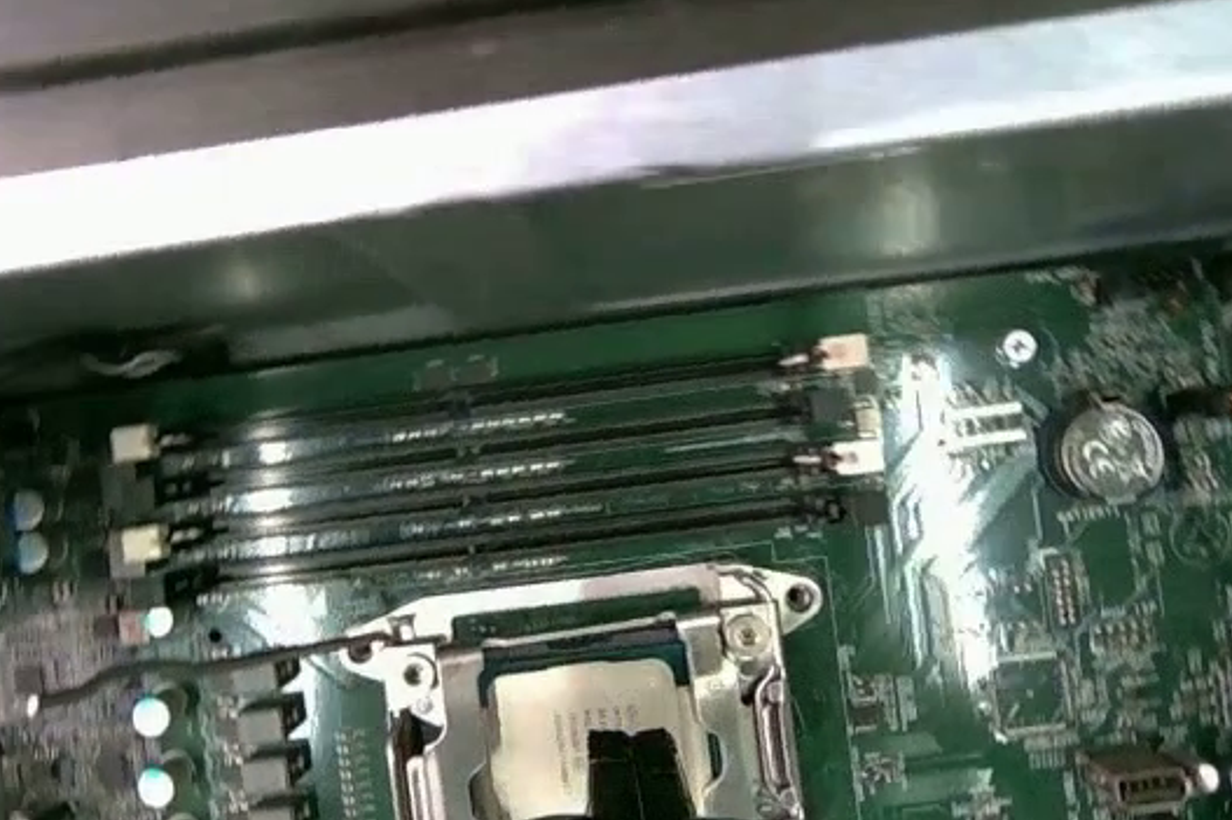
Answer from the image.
<question>I'm about to grab the coin battery. How wide is it (cm)?</question>
<answer>2.2 centimetres</answer>
<question>how far away is the cpu cover from the camera in this shot
Answer in cm.</question>
<answer>19.0 centimetres</answer>
<question>Tell me the distance between the camera and the coin battery. Answer in cm.</question>
<answer>18.8 centimetres</answer>
